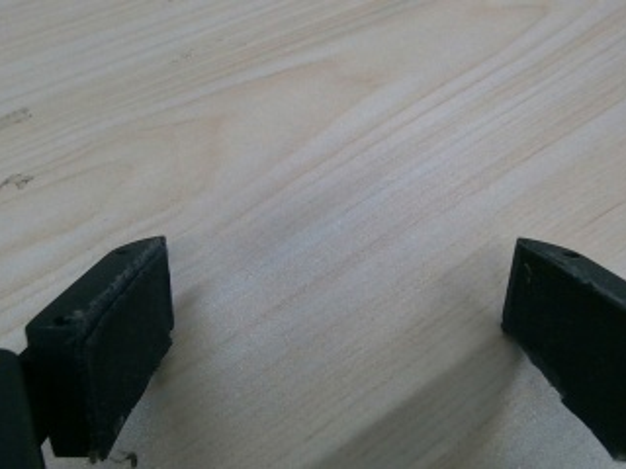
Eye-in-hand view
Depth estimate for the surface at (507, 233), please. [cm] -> roughly 12.0 cm
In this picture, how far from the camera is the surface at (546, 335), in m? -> roughly 0.082 m
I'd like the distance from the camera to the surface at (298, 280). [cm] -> roughly 11.2 cm
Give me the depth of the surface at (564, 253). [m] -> roughly 0.083 m
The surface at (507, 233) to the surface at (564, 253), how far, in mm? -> roughly 37 mm
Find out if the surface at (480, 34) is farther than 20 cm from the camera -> nope
